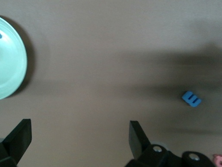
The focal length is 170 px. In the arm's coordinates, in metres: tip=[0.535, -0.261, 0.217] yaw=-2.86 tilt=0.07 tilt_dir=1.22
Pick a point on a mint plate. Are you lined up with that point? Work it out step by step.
Mint plate: pixel (12, 76)
Spot straight below the gripper: (91, 78)
Offset right in the image ≈ -0.183 m
Offset up in the image ≈ 0.005 m
Image right, in the arm's axes = (cos(yaw), sin(yaw)) = (cos(-2.86), sin(-2.86)) = (-0.961, -0.278)
Image up, in the arm's axes = (-sin(yaw), cos(yaw)) = (0.278, -0.961)
Move = offset right × image right + offset up × image up = -0.183 × (-0.961, -0.278) + 0.005 × (0.278, -0.961) = (0.177, 0.046) m
Target = tip + move = (0.535, -0.261) + (0.177, 0.046) = (0.712, -0.215) m
Length of the move = √(0.177² + 0.046²) = 0.183 m
Lined up (within 0.02 m)? 0.183 ≥ 0.02, so no
